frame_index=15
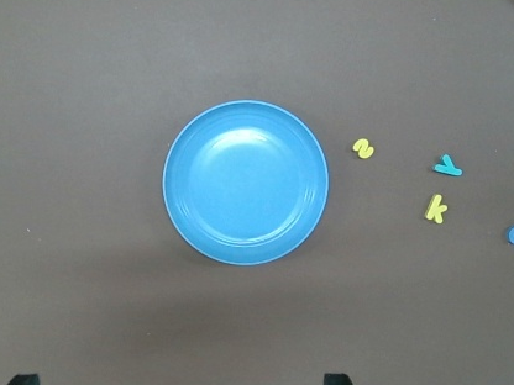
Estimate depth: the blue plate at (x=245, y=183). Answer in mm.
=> about 587 millimetres
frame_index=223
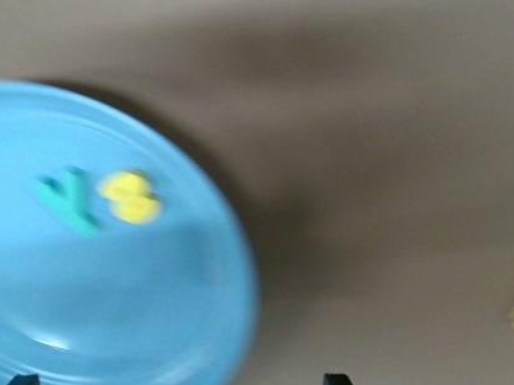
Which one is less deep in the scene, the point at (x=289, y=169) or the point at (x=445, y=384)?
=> the point at (x=289, y=169)
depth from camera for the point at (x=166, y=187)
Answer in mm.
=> about 209 millimetres
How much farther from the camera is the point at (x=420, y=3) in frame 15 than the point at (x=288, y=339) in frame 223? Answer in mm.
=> 339 millimetres
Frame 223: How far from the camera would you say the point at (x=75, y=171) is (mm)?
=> about 210 millimetres
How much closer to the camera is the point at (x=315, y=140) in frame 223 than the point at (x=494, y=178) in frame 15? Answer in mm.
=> 413 millimetres
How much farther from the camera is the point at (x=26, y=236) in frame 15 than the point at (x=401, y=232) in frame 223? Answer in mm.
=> 340 millimetres
